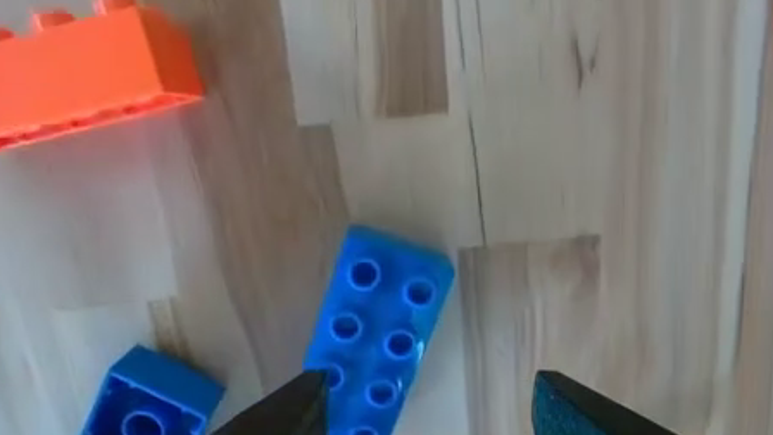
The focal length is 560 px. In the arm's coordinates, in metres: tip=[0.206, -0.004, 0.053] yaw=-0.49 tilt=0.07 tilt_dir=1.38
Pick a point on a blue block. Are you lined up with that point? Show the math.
Blue block: at (377, 339)
Where the gripper would land: (429, 320)
Offset right in the image ≈ -0.015 m
Offset up in the image ≈ -0.006 m
Image right, in the arm's axes = (cos(yaw), sin(yaw)) = (cos(-0.49), sin(-0.49)) = (0.882, -0.471)
Image up, in the arm's axes = (-sin(yaw), cos(yaw)) = (0.471, 0.882)
Move = offset right × image right + offset up × image up = -0.015 × (0.882, -0.471) + (-0.006) × (0.471, 0.882) = (-0.016, 0.002) m
Goal = tip + move = (0.206, -0.004) + (-0.016, 0.002) = (0.190, -0.002) m
Length of the move = √((-0.016)² + 0.002²) = 0.016 m
Lined up (within 0.02 m)? 0.016 < 0.02, so yes
